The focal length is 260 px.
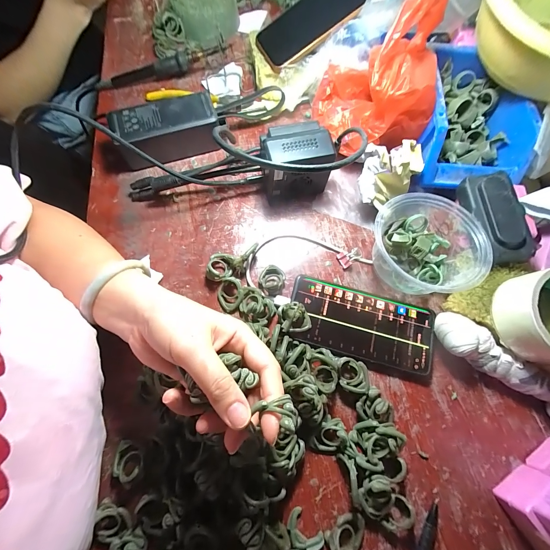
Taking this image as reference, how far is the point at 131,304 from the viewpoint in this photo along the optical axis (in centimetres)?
20.4

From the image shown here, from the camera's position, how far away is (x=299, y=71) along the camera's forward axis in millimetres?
361

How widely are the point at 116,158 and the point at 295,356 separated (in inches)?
13.69

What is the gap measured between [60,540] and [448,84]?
587 mm

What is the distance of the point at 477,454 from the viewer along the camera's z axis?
26.0 centimetres

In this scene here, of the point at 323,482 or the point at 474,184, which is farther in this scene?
the point at 474,184

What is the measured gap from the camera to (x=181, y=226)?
328 millimetres

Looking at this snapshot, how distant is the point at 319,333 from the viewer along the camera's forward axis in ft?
0.929

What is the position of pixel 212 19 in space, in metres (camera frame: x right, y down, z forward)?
(-0.095, -0.387, 0.393)

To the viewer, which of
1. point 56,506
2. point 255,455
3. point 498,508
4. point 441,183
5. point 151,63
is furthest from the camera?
point 151,63

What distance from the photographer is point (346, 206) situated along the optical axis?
348mm

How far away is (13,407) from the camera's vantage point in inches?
5.88

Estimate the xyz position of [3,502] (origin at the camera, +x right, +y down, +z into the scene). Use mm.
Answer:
(-142, 119, 136)

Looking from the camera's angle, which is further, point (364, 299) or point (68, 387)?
point (364, 299)

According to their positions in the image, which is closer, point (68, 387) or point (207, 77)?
point (68, 387)

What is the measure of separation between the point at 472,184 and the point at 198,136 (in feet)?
1.112

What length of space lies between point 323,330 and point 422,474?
16.6 cm

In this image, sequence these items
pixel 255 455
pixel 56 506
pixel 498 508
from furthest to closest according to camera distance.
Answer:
pixel 498 508
pixel 255 455
pixel 56 506

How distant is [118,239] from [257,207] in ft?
0.589

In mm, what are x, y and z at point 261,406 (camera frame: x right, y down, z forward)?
(-9, 86, 170)

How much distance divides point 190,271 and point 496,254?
0.338 metres

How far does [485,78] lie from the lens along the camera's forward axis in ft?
1.149

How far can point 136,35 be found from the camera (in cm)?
43.1
